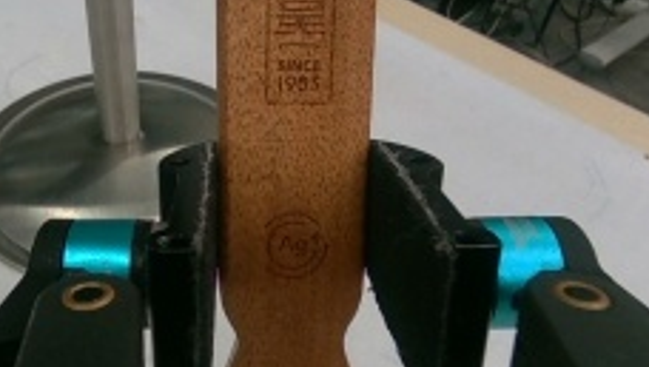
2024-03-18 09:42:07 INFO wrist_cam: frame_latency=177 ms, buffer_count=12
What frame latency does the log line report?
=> The reported frame latency is 177 ms.
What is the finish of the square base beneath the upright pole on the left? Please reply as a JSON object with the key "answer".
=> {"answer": "The base is round rather than square, and it has a shiny, silver-coloured finish."}
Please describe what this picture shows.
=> A brown wooden object with engraved markings is held upright between two black gripper jaws with teal parts, above a pale surface with a metal stand behind it.
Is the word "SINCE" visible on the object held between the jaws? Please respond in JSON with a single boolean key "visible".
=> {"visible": true}
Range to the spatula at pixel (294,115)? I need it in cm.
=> Roughly 8.5 cm.
